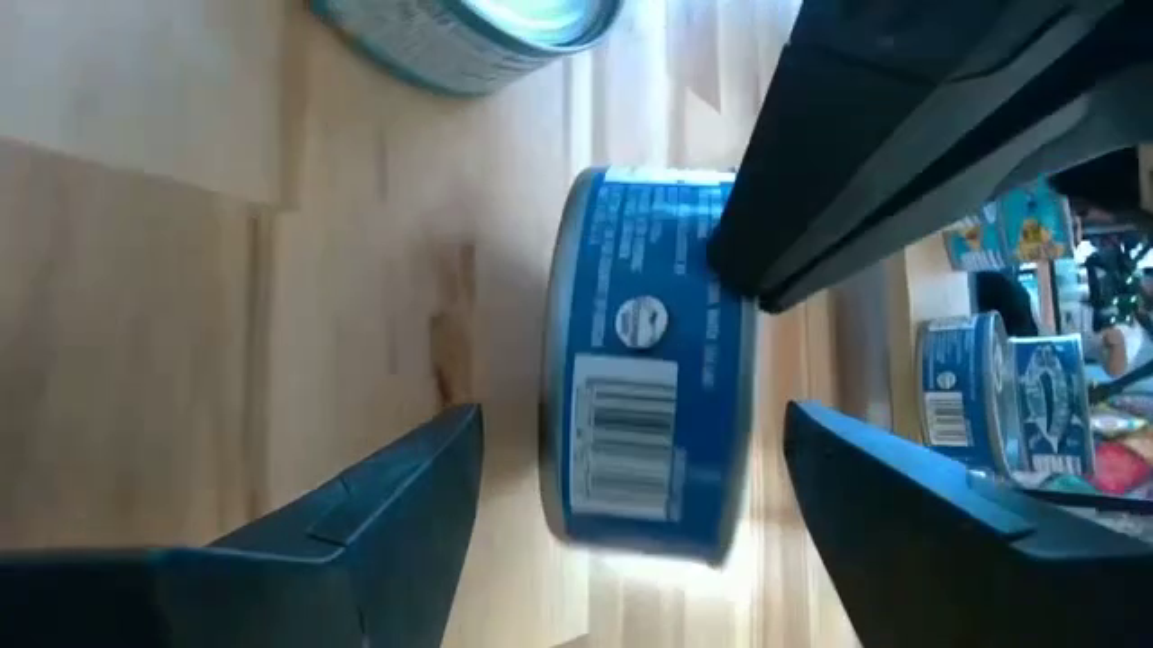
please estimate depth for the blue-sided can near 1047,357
Roughly 339 mm from the viewpoint.
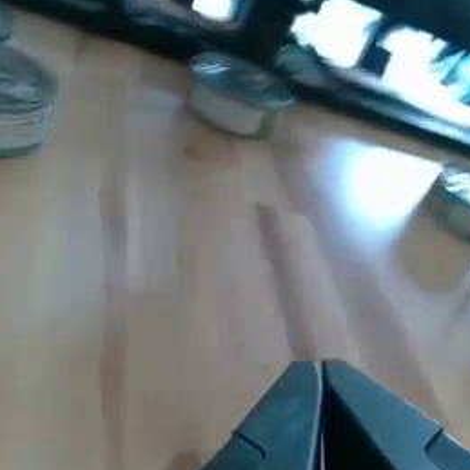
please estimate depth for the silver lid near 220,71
Roughly 501 mm from the viewpoint.
